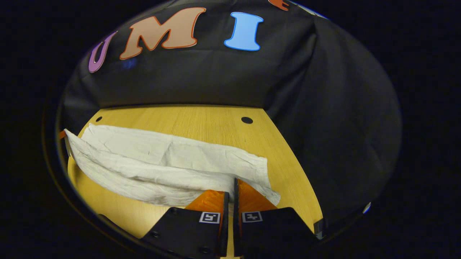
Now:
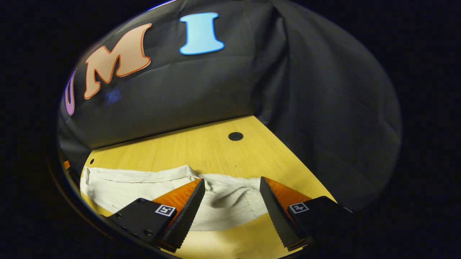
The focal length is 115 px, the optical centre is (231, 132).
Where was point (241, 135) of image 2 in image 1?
[251, 120]
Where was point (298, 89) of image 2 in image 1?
[305, 97]
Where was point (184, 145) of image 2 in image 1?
[203, 118]
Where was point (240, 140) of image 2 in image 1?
[250, 124]
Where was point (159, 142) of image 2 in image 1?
[179, 112]
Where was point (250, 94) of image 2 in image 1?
[266, 91]
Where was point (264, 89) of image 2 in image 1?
[278, 90]
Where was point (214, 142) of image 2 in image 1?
[229, 120]
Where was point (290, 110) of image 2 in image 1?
[293, 113]
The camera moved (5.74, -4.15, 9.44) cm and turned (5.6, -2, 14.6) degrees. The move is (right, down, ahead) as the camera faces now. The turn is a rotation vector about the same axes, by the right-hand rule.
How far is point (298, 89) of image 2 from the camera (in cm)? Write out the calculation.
Match in image 1: (305, 97)
Lens distortion: too large to triangulate
Depth ≈ 43.6 cm
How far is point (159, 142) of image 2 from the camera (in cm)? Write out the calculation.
Match in image 1: (179, 112)
Lens distortion: too large to triangulate
Depth ≈ 38.8 cm
